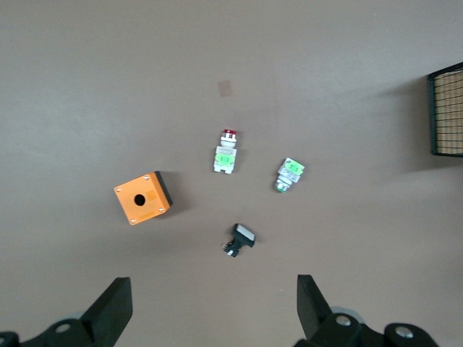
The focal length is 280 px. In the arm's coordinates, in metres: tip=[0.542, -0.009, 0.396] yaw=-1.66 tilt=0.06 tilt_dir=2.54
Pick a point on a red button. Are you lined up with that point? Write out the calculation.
Red button: pixel (226, 151)
Where the gripper would land: (234, 179)
Gap right in the image ≈ -0.014 m
Gap up in the image ≈ 0.057 m
Image right, in the arm's axes = (cos(yaw), sin(yaw)) = (cos(-1.66), sin(-1.66)) = (-0.089, -0.996)
Image up, in the arm's axes = (-sin(yaw), cos(yaw)) = (0.996, -0.089)
Move = gap right · image right + gap up · image up = -0.014 · (-0.089, -0.996) + 0.057 · (0.996, -0.089) = (0.058, 0.009) m
Goal = tip + move = (0.542, -0.009) + (0.058, 0.009) = (0.600, 0.000) m
Length of the move = √(0.058² + 0.009²) = 0.059 m
Lined up (within 0.02 m)? 0.059 ≥ 0.02, so no
